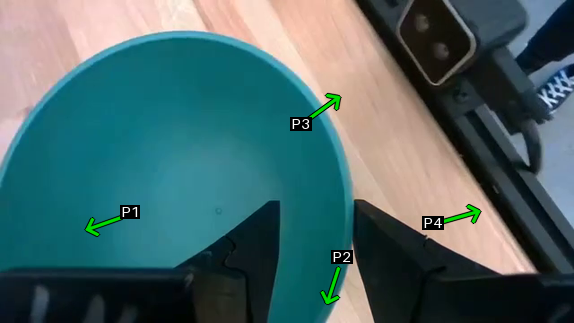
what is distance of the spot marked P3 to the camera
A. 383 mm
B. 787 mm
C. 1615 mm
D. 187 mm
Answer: D
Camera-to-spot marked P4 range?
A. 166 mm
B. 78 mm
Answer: A
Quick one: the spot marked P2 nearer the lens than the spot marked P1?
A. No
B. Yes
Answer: B
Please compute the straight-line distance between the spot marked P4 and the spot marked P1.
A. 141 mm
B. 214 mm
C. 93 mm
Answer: B
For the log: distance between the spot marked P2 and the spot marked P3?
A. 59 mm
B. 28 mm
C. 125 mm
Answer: C
